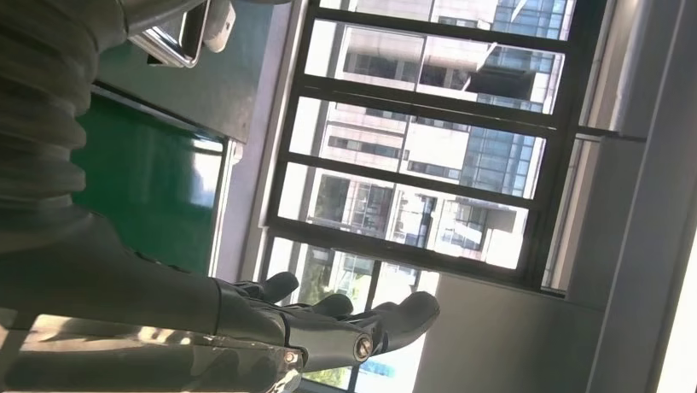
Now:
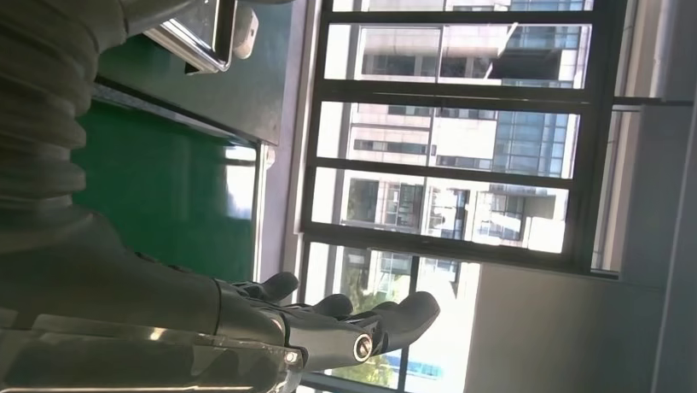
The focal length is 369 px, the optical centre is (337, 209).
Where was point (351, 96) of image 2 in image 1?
[329, 95]
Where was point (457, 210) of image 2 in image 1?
[423, 216]
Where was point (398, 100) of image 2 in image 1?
[376, 104]
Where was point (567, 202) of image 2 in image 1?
[526, 220]
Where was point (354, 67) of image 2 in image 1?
[336, 65]
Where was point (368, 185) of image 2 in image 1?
[339, 183]
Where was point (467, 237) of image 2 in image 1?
[429, 244]
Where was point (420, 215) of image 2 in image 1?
[386, 218]
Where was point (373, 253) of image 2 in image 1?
[337, 252]
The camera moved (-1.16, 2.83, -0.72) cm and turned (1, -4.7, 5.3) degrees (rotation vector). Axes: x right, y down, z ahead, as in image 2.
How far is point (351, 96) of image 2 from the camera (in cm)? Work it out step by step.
In image 1: (329, 95)
Lens distortion: small
Corrected for the turn = (329, 95) rotated by (-1, 4.7, -5.3) degrees = (349, 102)
Shift in y = 102 - 96 = 6 px, too small to triangulate
Depth by eye ≈ 261.1 cm
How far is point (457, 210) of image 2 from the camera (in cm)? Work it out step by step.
In image 1: (423, 216)
Lens distortion: small
Corrected for the turn = (423, 216) rotated by (-1, 4.7, -5.3) degrees = (456, 213)
Shift in y = 213 - 210 = 3 px, too small to triangulate
Depth by eye ≈ 237.0 cm
